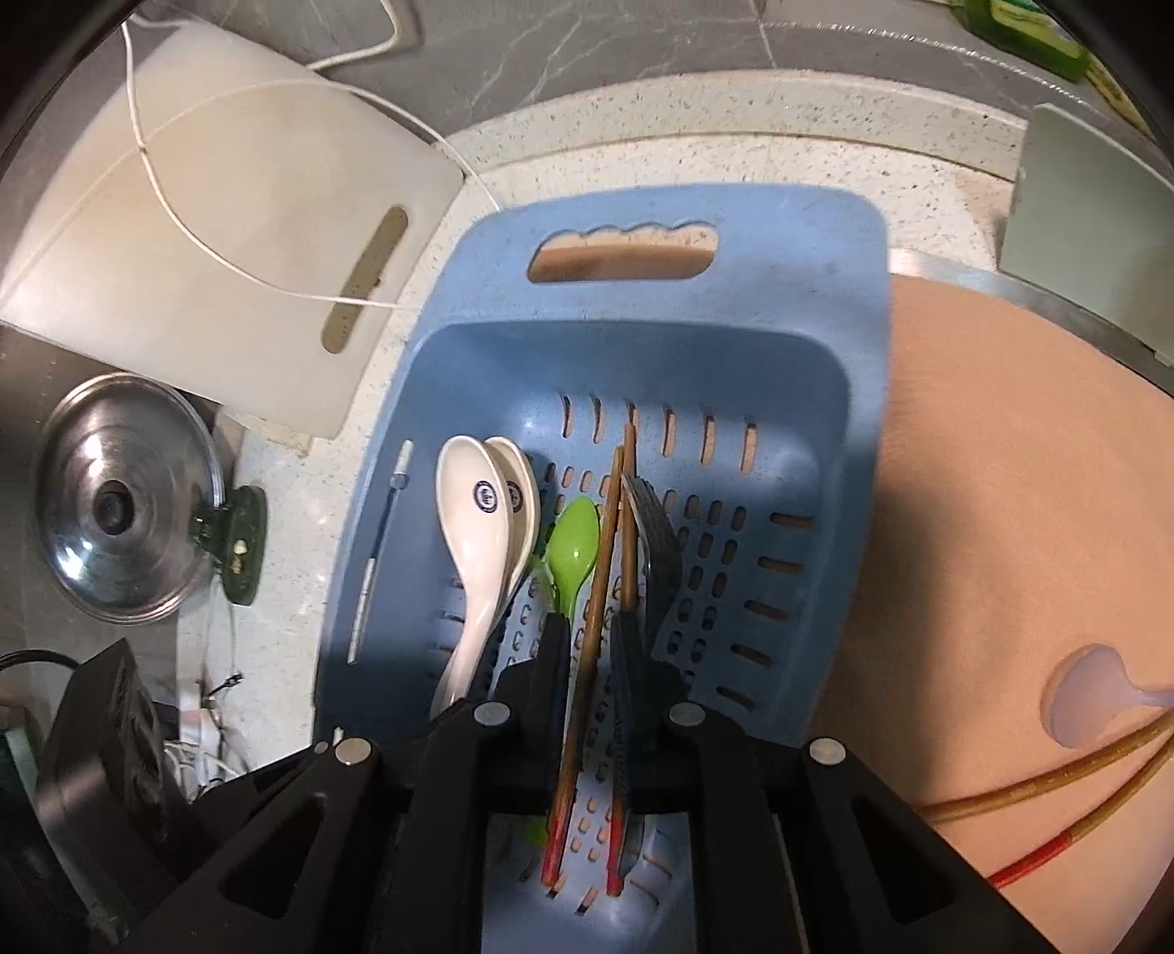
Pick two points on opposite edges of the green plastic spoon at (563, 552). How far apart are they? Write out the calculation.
Physical size: about 2.5 cm
Edges: (545, 547), (596, 562)
Size in the image = sqrt((596 - 545)^2 + (562 - 547)^2) = 53 px
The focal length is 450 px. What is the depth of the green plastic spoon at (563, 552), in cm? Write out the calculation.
Depth = focal length * physical size / size in the image = 450 * 2.5 / 53 = 21.2 cm
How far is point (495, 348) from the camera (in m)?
0.178
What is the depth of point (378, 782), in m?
0.061
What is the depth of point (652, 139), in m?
0.242
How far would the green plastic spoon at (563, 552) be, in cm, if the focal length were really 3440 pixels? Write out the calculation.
Depth = focal length * physical size / size in the image = 3440 * 2.5 / 53 = 162.3 cm
